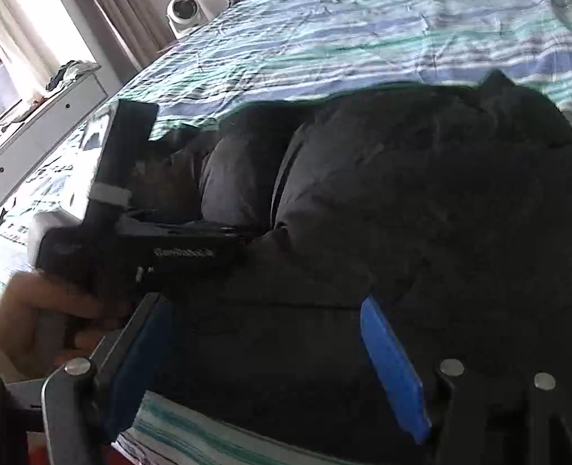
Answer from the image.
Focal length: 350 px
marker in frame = N.
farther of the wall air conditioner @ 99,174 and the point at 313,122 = Not in frame.
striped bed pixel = 438,42
